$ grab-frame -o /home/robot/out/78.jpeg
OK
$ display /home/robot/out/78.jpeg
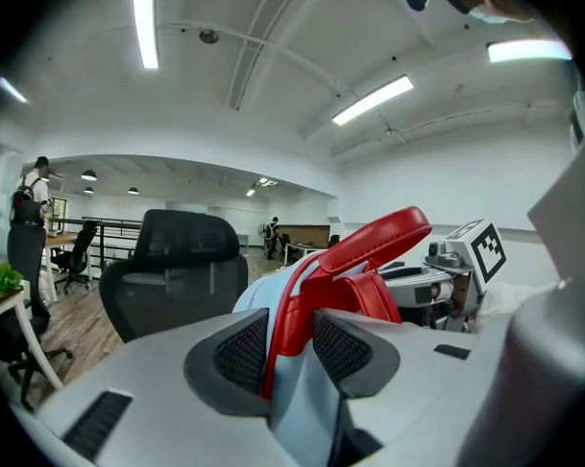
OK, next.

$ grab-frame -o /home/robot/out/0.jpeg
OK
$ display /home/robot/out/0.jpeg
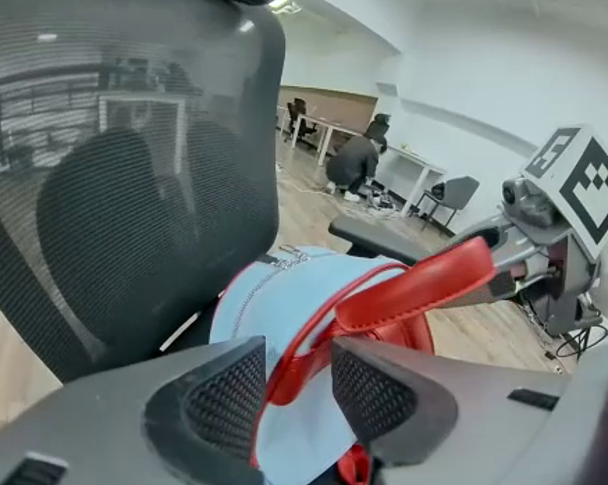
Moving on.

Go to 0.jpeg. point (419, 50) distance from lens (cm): 213
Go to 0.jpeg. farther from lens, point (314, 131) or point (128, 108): point (314, 131)
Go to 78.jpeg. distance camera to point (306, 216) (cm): 476
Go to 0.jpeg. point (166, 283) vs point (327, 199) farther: point (327, 199)
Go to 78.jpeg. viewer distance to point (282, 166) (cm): 283
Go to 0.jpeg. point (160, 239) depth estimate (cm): 23
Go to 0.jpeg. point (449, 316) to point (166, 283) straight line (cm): 165
